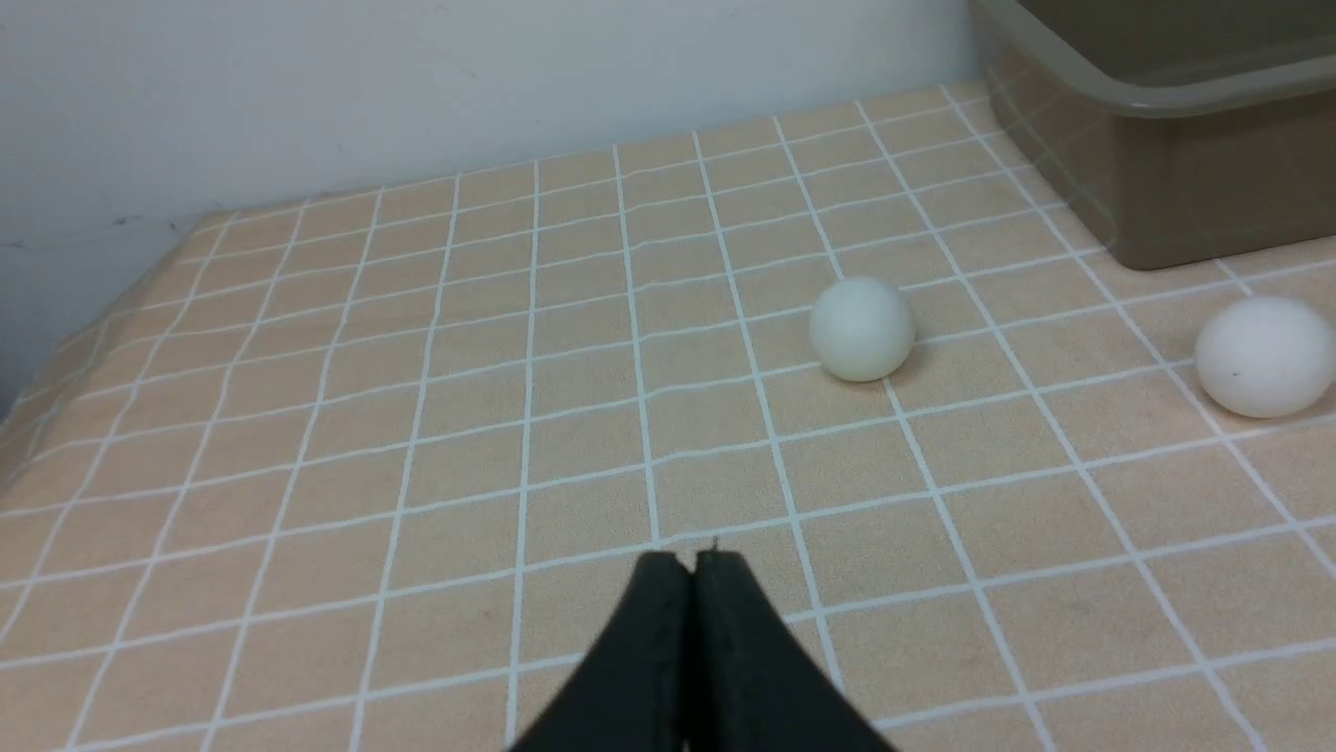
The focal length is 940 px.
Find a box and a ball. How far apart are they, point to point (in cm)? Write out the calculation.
Box: at (1148, 98), depth ≈ 31.3 cm
Ball: at (862, 329), depth ≈ 34.2 cm
Offset in the image plane ≈ 11.5 cm
Depth offset = 34.2 - 31.3 = 2.9 cm
Total distance = sqrt(offset in the image plane^2 + depth offset^2) = sqrt(11.5^2 + 2.9^2) = 11.9 cm
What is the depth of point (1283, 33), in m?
0.486
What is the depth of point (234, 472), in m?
0.384
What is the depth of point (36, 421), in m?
0.438
